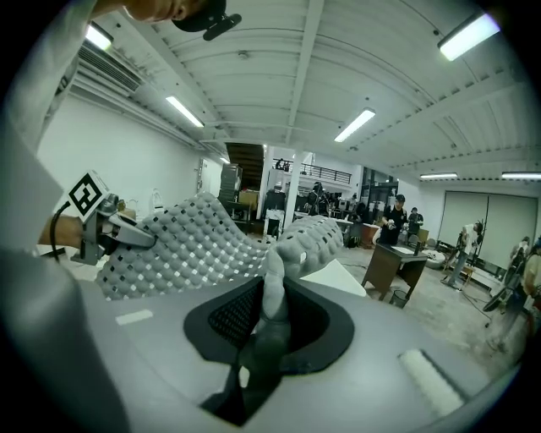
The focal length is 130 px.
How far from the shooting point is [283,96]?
4.248ft

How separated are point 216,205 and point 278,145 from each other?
8.256 feet

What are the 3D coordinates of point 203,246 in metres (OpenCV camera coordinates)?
(-0.159, 0.072, 0.271)

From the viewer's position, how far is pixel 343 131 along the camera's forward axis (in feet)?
5.064

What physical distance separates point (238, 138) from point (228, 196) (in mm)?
1431

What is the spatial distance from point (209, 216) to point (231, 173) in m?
3.128

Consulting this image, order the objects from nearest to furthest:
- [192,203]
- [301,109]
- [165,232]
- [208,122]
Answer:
[165,232]
[192,203]
[301,109]
[208,122]

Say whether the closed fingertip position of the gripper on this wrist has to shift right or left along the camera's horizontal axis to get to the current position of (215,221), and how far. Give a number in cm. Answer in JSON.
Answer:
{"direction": "left", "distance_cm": 13.7}

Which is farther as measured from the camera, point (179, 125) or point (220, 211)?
point (179, 125)

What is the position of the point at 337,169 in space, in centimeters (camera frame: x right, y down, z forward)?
(190.7, -133.1, 337.3)

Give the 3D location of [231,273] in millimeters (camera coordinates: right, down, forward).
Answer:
(-97, 138, 281)

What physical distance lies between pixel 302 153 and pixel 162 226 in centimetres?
274.8

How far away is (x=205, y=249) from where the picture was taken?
272 millimetres

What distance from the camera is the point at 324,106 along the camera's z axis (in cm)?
126.3

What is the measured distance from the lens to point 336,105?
1188mm

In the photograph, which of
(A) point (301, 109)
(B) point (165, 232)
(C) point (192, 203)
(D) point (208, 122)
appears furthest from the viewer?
(D) point (208, 122)

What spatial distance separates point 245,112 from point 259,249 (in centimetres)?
226.5

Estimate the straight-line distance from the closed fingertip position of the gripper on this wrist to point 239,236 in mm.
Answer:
250

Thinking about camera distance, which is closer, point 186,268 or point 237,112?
point 186,268

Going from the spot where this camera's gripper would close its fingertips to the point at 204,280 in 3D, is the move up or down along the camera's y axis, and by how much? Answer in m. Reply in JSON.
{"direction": "down", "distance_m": 0.086}

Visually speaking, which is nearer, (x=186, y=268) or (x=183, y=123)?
(x=186, y=268)

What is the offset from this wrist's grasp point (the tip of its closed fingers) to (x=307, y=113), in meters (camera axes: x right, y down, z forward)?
(0.499, -1.474, 1.376)

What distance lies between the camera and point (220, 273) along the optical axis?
0.266m

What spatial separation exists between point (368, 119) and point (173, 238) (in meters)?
2.157

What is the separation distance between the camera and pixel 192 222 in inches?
10.72

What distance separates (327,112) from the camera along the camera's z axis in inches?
52.70

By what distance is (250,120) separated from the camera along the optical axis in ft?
6.200
